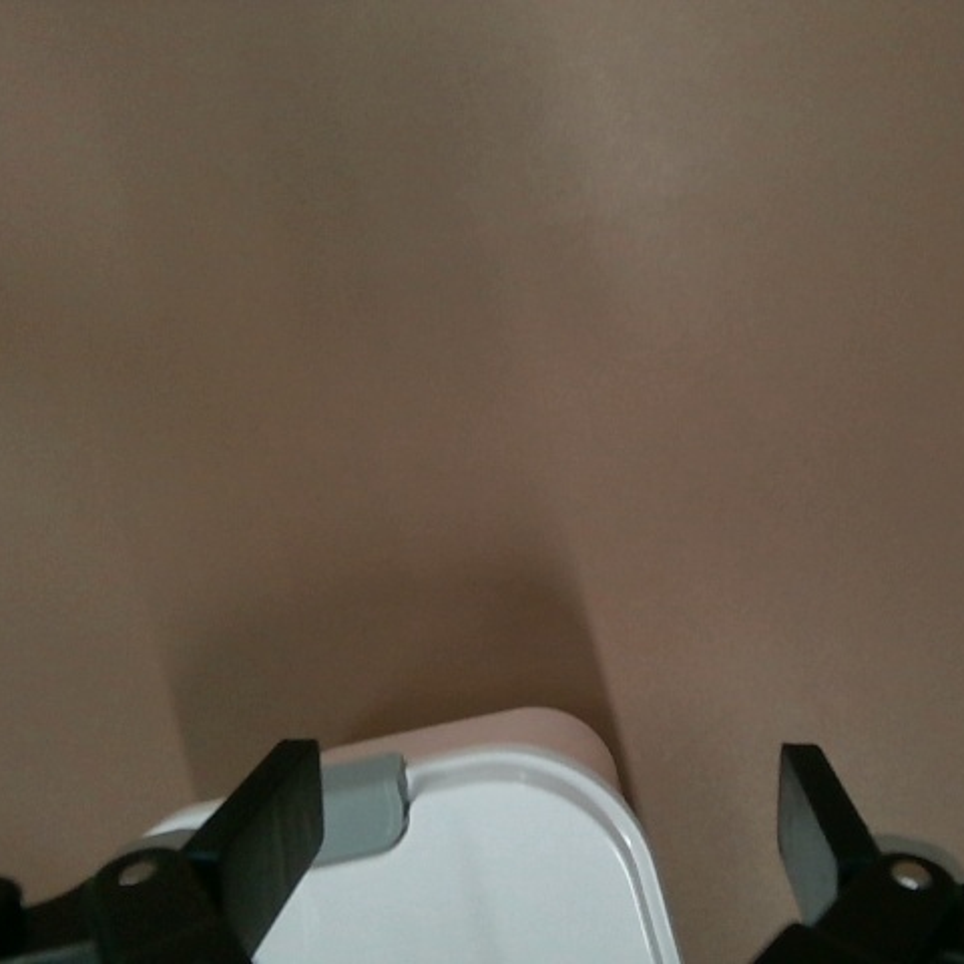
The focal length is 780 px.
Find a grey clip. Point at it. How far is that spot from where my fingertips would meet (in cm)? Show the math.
Where the fingertips would meet: pixel (549, 785), depth ≈ 16.4 cm
Grey clip: pixel (362, 796), depth ≈ 29.2 cm
Forward = object depth − fingertip depth = 29.2 − 16.4 = 12.8 cm
Right of the fingertips ≈ -7.9 cm
Down from the fingertips ≈ 5.3 cm
Total distance = √(forward² + right² + down²) = √(12.8² + (-7.9)² + 5.3²) = 15.9 cm
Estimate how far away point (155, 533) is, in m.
0.459
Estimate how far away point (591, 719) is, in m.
0.450
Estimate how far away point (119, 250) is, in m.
0.453
